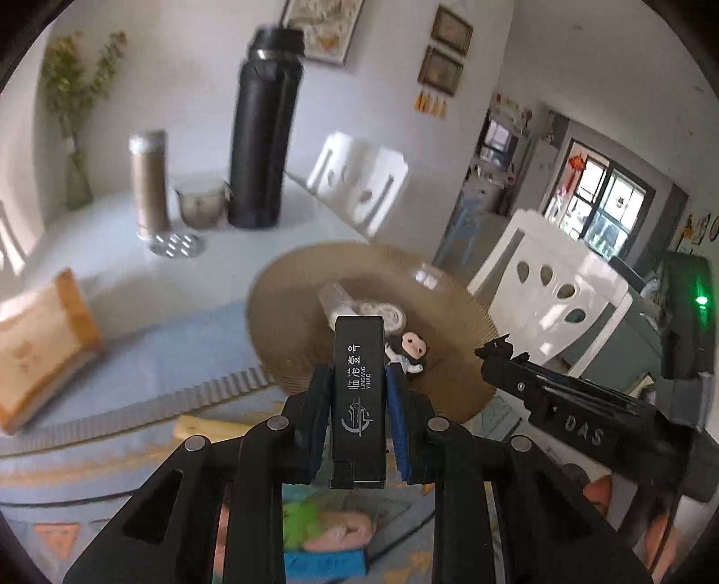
Query: does the slim black box at (359, 395) exceed 0.19 metres in distance from the camera
Result: No
Query: How far does the camera sit from the tall black flask at (265, 134)? No need to be exact.
Result: Approximately 0.37 metres
Query: depth of the steel tumbler at (148, 180) relative to the wide gold bowl at (286, 323), how much more
No need to be exact.
Result: Approximately 0.05 metres
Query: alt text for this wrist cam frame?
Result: A gripper holds a slim black box in front of a dining table with white chairs around it.
Query: How far is the small bowl at (199, 205) from where the picture was taken? No need to be exact.
Result: Approximately 0.41 metres
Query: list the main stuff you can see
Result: Gripper jaws, a black box, a round bowl, a black flask, a vase with a plant, white chairs, wall frames and a window.
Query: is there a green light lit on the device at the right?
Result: Yes, a small green light is on there.
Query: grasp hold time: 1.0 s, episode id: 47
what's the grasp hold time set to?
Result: 1.0 s
